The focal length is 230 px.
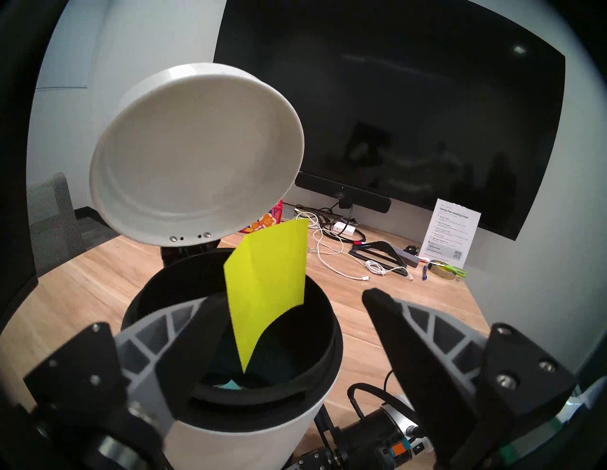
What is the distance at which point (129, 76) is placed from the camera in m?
1.380

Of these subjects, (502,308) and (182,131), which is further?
(502,308)

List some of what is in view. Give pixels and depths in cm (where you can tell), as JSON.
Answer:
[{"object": "sticky note", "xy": [267, 285]}, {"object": "trash can", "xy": [230, 390], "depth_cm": 11.0}]

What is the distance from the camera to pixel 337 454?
0.676 ft

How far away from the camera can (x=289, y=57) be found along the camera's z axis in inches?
37.53

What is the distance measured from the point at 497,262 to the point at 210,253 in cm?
143.7

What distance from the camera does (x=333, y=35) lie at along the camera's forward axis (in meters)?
0.870

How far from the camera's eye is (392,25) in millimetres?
791

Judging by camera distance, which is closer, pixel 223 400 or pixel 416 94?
pixel 223 400

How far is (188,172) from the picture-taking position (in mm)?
214

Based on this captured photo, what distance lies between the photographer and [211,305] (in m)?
0.095

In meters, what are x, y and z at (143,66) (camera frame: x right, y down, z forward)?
(-1.093, -1.158, 1.322)

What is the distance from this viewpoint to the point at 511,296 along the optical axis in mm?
1125

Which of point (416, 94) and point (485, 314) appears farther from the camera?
point (485, 314)

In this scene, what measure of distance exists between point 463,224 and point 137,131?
117.4 centimetres

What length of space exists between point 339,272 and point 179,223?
0.583 meters

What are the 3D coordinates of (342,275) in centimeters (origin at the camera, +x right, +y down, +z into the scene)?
(13.2, 13.2, 72.6)

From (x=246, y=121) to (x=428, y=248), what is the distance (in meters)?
1.038
